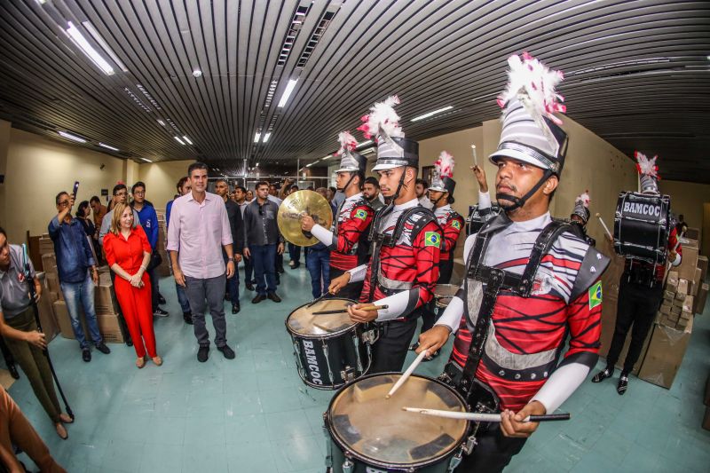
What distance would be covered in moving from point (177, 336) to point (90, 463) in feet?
6.37

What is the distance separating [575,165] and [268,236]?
24.2ft

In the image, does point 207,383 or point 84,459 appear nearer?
point 84,459

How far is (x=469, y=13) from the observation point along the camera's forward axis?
12.4 feet

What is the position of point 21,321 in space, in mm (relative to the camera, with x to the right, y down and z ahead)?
(-2529, 647, 2414)

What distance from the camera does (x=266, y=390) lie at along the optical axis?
2.98 m

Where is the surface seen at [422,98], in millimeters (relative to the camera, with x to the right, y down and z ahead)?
(1431, -2938, 6793)

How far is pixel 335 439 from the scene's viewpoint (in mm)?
1122

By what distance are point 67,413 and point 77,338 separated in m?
1.20

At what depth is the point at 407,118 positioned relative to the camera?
8375 mm

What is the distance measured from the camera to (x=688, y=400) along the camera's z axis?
122 inches

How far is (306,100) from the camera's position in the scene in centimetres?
739

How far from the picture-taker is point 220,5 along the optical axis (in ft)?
12.1

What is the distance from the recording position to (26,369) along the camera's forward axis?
223 cm

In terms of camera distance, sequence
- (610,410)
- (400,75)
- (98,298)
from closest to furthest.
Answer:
(610,410), (98,298), (400,75)

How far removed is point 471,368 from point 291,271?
6578 mm

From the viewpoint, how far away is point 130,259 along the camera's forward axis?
318cm

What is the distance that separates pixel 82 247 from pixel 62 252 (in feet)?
0.55

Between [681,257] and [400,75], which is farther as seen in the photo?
[400,75]

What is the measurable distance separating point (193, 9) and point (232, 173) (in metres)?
23.5

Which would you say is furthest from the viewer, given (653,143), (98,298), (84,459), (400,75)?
(653,143)

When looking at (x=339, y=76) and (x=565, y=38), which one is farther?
(x=339, y=76)

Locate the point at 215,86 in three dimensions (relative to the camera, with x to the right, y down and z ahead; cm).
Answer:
(-279, -300, 636)
